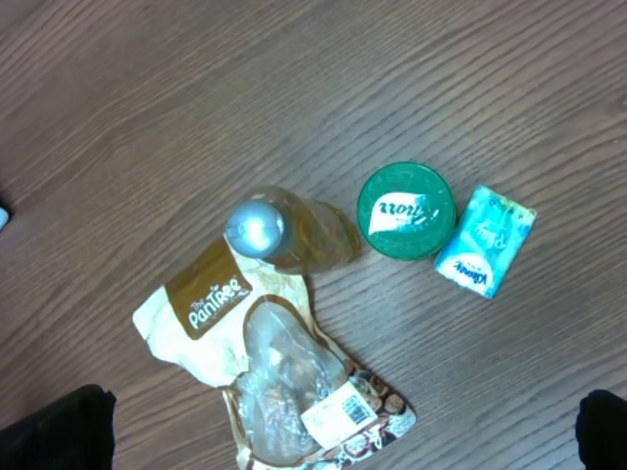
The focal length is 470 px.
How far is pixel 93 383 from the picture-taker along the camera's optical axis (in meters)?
0.460

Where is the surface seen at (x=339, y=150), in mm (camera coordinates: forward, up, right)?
(400, 72, 23)

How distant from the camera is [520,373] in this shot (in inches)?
13.94

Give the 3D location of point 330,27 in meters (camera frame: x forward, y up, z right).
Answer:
(0.405, 0.180, 0.016)

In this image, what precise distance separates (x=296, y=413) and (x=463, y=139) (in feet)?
0.854

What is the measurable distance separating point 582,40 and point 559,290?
19.9cm

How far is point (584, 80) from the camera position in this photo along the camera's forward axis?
347mm

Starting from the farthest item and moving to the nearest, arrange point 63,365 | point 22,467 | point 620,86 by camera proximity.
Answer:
point 63,365, point 620,86, point 22,467

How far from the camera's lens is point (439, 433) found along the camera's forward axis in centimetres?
37.0

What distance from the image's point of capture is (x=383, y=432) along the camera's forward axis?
1.192 ft

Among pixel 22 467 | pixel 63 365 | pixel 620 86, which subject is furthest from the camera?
pixel 63 365

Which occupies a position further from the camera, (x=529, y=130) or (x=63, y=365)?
(x=63, y=365)

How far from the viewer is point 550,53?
13.96 inches

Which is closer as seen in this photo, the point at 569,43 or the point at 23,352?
the point at 569,43

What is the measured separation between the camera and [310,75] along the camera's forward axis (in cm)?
40.9

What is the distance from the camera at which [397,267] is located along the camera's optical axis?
0.383 meters

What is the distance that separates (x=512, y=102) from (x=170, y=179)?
0.308 meters

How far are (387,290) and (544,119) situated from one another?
0.616ft

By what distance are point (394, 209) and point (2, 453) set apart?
0.826 feet

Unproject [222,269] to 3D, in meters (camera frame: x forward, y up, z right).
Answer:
(0.387, -0.028, -0.074)

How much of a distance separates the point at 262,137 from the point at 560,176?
253mm

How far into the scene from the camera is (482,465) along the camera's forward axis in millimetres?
360

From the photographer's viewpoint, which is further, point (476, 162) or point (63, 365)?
point (63, 365)
